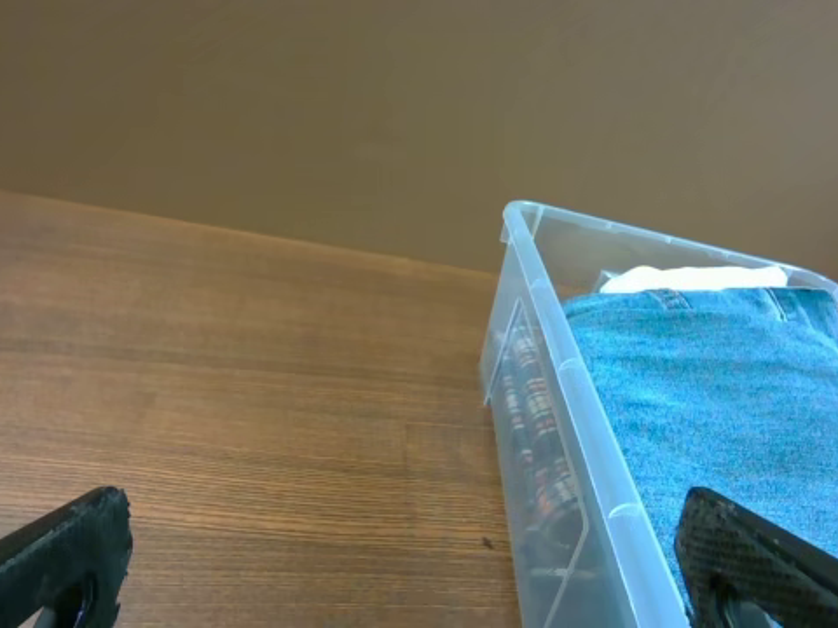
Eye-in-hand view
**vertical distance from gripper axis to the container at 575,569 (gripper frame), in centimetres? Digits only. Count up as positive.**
-10.9

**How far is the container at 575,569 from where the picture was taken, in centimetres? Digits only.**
21.4

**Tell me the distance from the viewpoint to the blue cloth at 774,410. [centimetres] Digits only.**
23.6

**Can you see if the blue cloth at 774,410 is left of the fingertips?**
No

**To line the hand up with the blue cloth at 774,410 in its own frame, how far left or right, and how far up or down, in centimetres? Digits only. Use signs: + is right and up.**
(15.4, -6.8)

